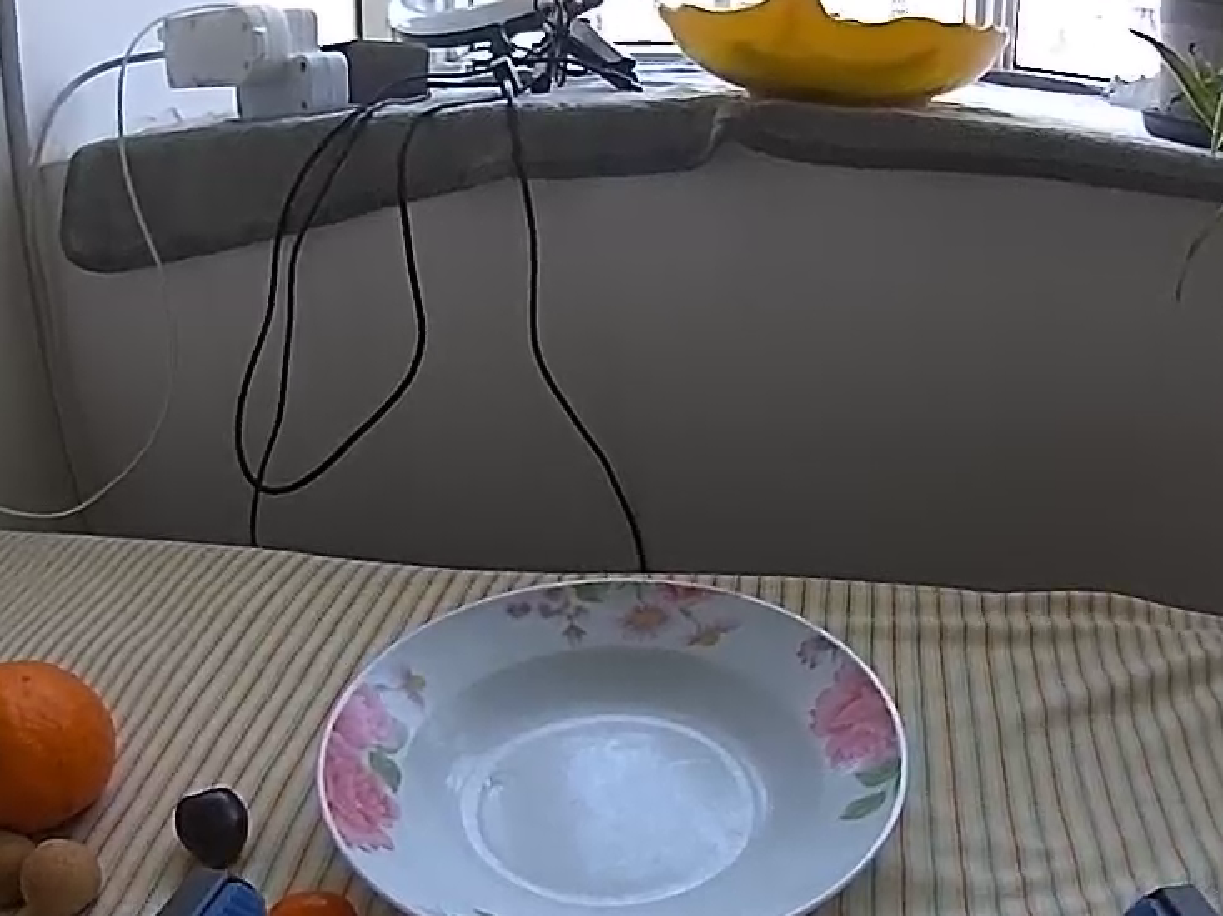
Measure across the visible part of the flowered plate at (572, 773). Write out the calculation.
Actual span: about 17.6 cm
Opposite edges: (320, 772), (905, 772)
Apparent span = 905 - 320 = 585 px
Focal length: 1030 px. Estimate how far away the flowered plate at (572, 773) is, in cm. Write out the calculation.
Distance from the camera = focal length * actual span / apparent span = 1030 * 17.6 / 585 = 31.0 cm
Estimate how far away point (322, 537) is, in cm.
63.4
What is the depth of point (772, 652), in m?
0.360
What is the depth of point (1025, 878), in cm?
29.9
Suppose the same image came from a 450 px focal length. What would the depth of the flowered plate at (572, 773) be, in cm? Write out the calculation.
Distance from the camera = focal length * actual span / apparent span = 450 * 17.6 / 585 = 13.5 cm
